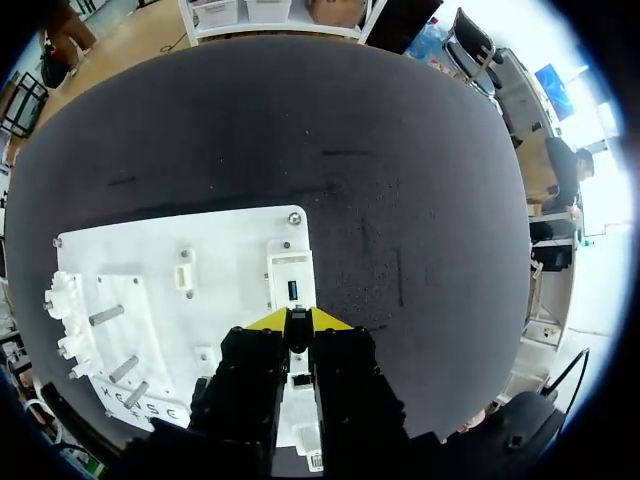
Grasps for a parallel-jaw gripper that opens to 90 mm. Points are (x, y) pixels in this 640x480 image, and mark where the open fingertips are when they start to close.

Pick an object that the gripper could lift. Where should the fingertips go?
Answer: [[168, 275], [206, 276]]

